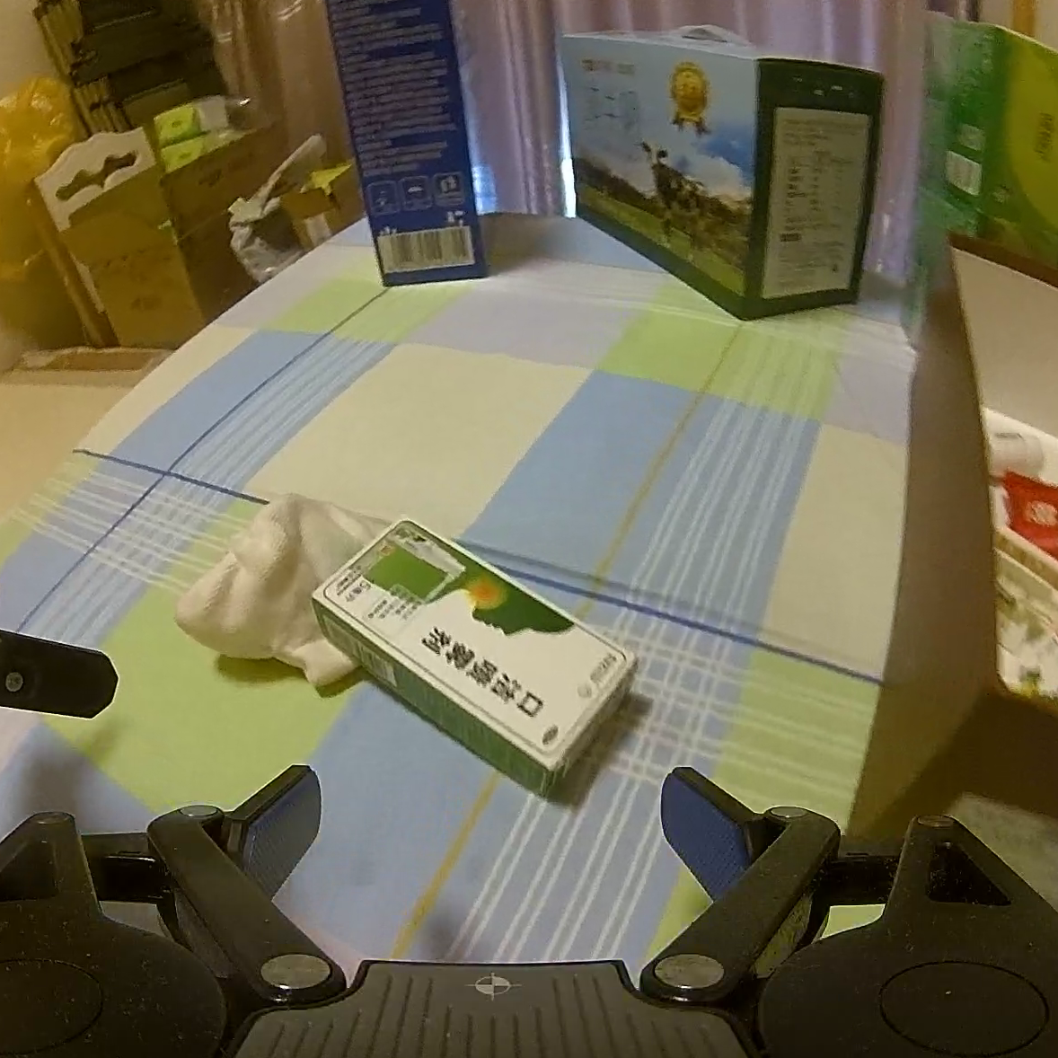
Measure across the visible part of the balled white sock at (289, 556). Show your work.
Actual size ≈ 7.4 cm
Endpoints: (258, 660), (307, 498)
Size in pixels = sqrt((307 - 258)^2 + (660 - 498)^2) = 169 px
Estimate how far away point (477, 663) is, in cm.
23.7
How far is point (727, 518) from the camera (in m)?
0.315
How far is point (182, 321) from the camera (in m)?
1.065
